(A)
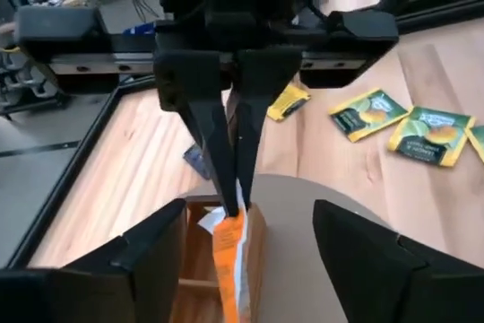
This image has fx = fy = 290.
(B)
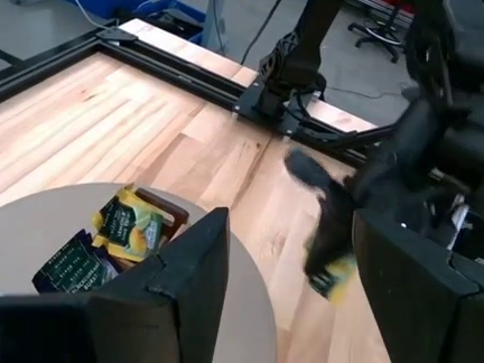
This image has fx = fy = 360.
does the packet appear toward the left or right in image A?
right
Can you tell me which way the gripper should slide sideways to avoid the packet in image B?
right
